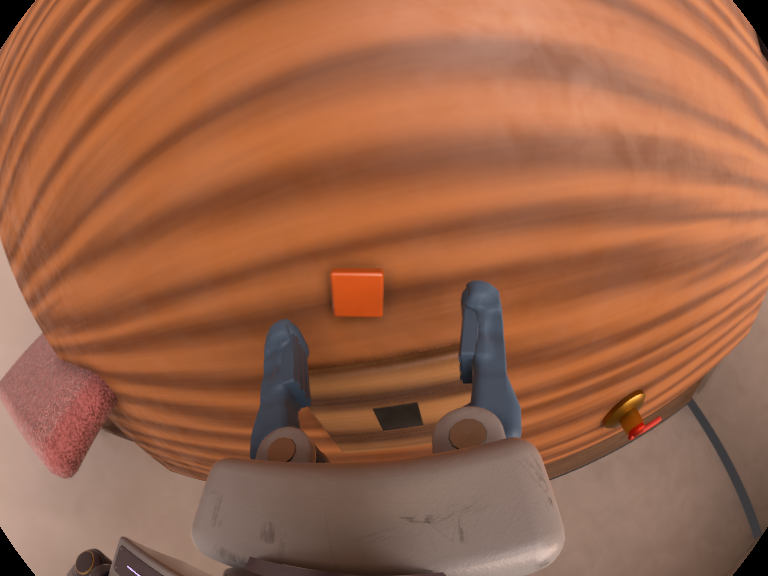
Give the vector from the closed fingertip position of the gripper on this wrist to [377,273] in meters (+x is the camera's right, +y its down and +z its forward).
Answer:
(-0.001, -0.022, 0.021)

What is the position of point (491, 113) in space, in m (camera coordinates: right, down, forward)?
(0.053, -0.085, 0.107)

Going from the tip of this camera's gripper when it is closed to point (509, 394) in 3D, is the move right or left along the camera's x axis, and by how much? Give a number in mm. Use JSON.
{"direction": "right", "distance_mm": 36}

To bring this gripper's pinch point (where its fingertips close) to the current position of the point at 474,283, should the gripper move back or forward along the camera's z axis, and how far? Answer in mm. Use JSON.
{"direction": "back", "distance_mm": 17}

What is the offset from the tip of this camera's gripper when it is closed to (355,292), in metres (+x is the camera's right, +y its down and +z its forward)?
(-0.014, -0.012, 0.026)

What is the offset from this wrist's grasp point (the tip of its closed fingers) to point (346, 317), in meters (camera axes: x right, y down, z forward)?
(-0.021, 0.004, 0.044)

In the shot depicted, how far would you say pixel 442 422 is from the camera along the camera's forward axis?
62mm

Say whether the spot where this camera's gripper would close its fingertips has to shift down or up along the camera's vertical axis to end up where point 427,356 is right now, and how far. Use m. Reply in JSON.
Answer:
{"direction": "down", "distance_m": 0.030}

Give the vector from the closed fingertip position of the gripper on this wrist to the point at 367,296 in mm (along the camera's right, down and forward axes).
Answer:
(-7, -10, 27)

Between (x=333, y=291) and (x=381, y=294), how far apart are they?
0.026 m

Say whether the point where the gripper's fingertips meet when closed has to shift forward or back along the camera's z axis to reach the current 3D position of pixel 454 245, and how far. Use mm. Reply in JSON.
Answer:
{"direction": "forward", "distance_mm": 21}

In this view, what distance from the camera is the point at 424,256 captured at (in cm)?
14.6

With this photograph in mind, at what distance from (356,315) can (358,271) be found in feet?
0.089

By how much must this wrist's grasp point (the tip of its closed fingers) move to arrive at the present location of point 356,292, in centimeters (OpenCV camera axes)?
(-1.3, -1.2, 2.6)

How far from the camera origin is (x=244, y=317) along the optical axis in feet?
0.548

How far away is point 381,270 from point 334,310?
36 mm

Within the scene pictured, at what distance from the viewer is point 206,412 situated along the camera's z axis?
0.234 m

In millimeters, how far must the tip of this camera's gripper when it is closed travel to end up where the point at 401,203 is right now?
59

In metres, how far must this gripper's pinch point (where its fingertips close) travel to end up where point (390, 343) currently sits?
0.059

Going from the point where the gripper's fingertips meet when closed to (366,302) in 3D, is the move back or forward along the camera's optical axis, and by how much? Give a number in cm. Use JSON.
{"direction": "forward", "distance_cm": 2.9}
